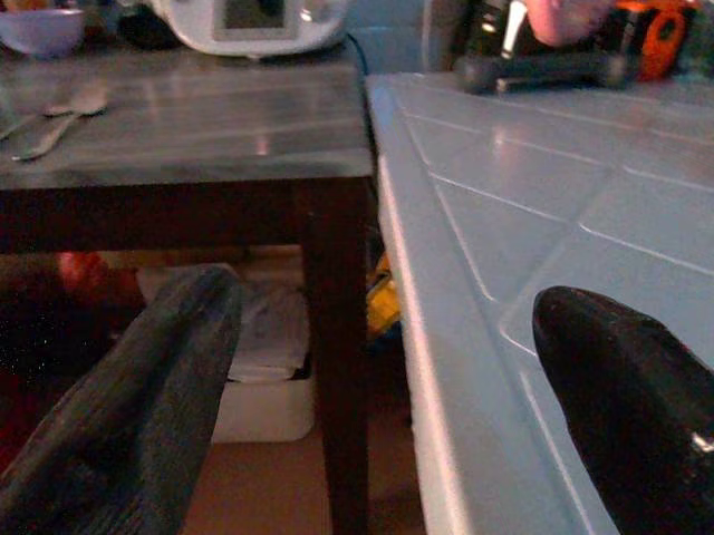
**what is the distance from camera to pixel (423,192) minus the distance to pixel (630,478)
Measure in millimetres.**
226 millimetres.

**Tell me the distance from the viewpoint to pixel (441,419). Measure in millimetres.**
146 millimetres.

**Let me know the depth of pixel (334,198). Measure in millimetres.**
375 millimetres.

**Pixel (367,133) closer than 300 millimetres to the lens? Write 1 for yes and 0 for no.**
0

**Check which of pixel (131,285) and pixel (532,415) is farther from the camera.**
Pixel (131,285).

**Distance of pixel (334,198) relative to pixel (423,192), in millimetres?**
103 millimetres.

